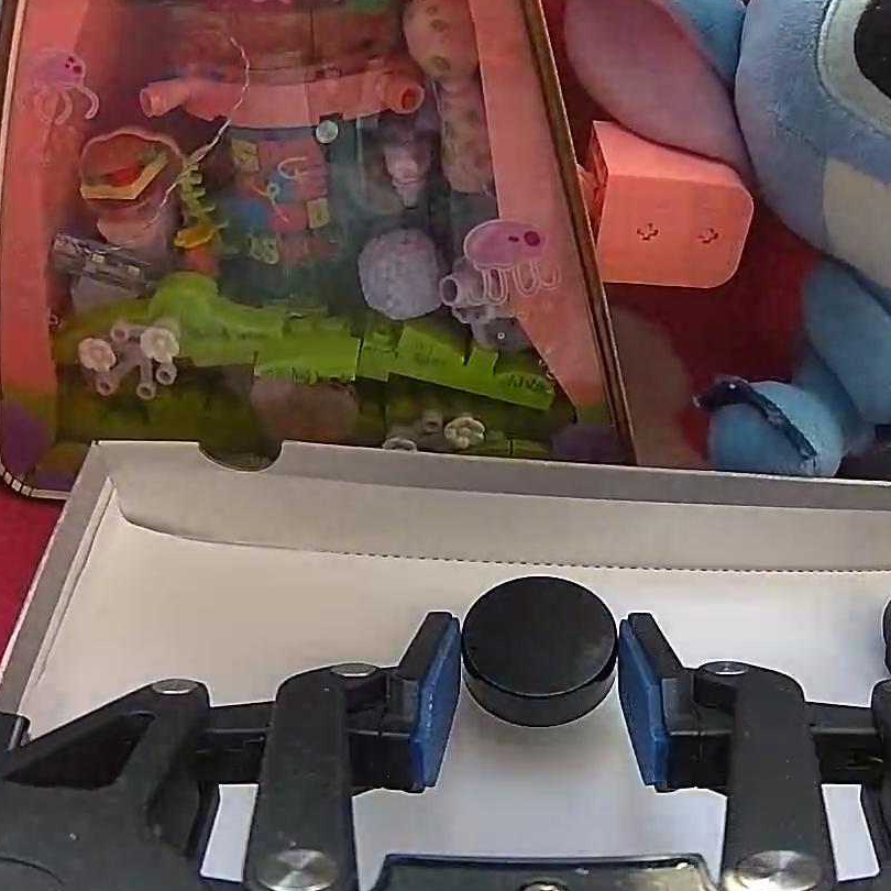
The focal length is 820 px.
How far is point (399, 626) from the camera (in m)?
0.188
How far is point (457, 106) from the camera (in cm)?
15.6
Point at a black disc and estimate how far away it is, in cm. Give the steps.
Pixel: (539, 642)
Edge pixels: (539, 576), (539, 726)
Size in pixels = 726 - 576 = 150 px
Physical size ≈ 3.1 cm
Distance = focal length · physical size / size in pixels = 820 · 3.1 / 150 = 16.9 cm
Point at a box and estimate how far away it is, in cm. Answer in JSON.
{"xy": [283, 185], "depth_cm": 16.9}
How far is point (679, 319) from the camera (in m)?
0.221
